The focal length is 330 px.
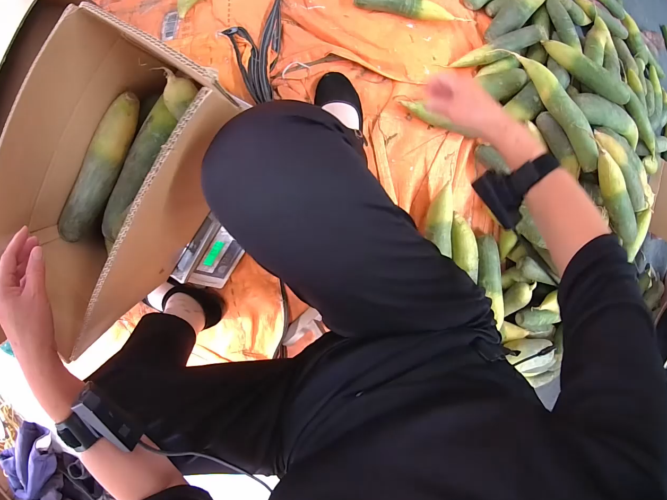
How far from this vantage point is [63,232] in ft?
1.22

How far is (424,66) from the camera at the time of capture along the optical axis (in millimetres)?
604

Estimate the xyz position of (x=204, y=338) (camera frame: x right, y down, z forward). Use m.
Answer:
(-0.305, 0.209, 0.714)

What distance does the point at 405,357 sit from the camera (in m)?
0.30

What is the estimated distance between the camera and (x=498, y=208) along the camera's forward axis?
340 millimetres

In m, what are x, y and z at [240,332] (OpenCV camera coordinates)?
(-0.209, 0.184, 0.696)

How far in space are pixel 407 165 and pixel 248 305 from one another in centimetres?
44.8

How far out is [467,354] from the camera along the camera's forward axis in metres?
0.32

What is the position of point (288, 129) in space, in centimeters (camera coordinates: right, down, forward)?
(-3.1, -8.6, 22.0)

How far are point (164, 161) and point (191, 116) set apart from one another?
4.1cm

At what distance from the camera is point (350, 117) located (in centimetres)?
57.3

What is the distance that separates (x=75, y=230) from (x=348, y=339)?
1.405 feet

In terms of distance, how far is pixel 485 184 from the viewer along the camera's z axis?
0.34 meters

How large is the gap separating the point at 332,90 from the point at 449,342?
48.7 centimetres

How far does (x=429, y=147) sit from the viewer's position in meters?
0.65

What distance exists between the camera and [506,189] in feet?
1.05
